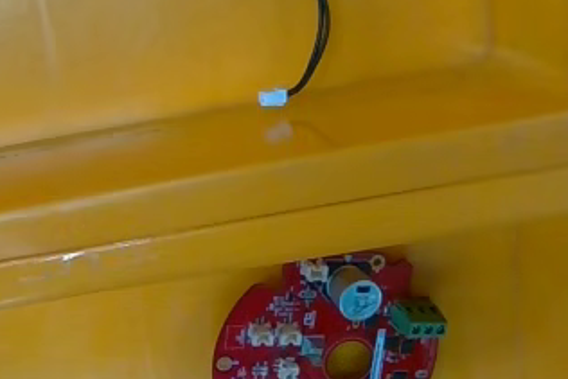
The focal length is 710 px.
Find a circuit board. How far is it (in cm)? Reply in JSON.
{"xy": [275, 365], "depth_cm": 27.0}
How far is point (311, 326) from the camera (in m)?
0.269
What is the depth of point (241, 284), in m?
0.275
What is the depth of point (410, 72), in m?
0.253
